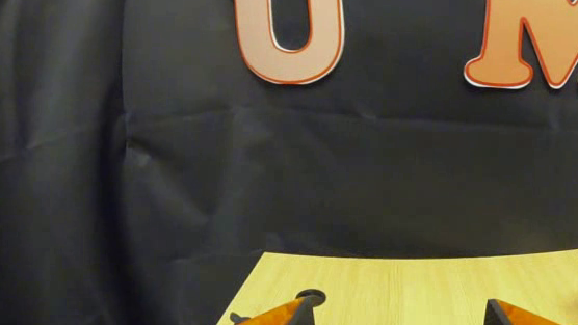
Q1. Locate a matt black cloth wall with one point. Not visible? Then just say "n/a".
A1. (378, 168)

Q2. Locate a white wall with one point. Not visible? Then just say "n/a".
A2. n/a

